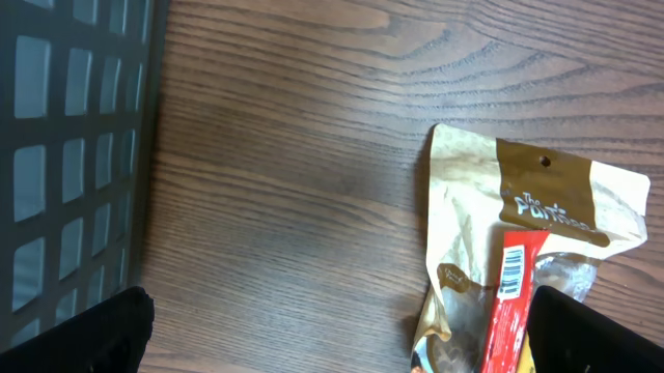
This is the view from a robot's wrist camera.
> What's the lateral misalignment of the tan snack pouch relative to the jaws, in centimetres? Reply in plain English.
Measured sideways from the fingers, the position of the tan snack pouch is 11.2 centimetres to the right.
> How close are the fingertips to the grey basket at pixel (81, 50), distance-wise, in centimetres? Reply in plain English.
The gap between the jaw tips and the grey basket is about 13.9 centimetres.
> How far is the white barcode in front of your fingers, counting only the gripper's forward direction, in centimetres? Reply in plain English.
Along the gripper's pointing direction, the white barcode lies ahead of the fingertips by 8.8 centimetres.
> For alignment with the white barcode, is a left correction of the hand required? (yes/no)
no
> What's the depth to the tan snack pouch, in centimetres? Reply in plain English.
Looking through the camera, the tan snack pouch is about 21.2 centimetres away.
